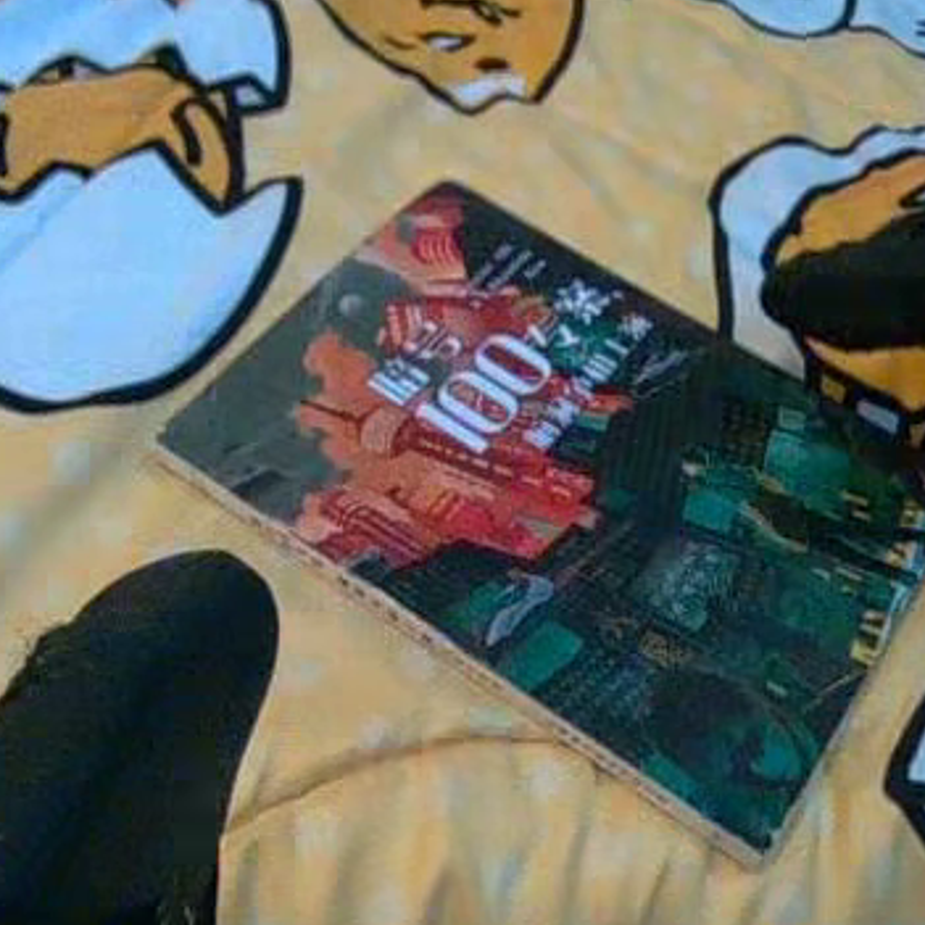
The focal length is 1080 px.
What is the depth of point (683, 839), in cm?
27.0
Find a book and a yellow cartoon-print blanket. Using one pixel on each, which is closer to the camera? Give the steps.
Book: at (631, 525), depth ≈ 31.0 cm
Yellow cartoon-print blanket: at (11, 151), depth ≈ 36.8 cm
Comparison: 31.0 < 36.8
Closer: book
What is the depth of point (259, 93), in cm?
40.4
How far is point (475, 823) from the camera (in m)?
0.260
